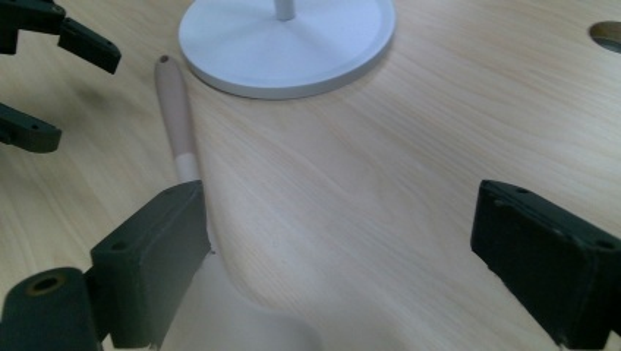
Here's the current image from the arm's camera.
the depth at the spot at pixel (22, 15) in inches? Reply in plain English. -> The range from the camera to the spot at pixel (22, 15) is 8.3 inches.
the depth at the spot at pixel (523, 82) in inches? Reply in plain English. -> The range from the camera to the spot at pixel (523, 82) is 10.0 inches.
the depth at the spot at pixel (120, 255) in inches? Reply in plain English. -> The range from the camera to the spot at pixel (120, 255) is 2.4 inches.
the depth at the spot at pixel (380, 247) in inches? Reply in plain English. -> The range from the camera to the spot at pixel (380, 247) is 7.4 inches.
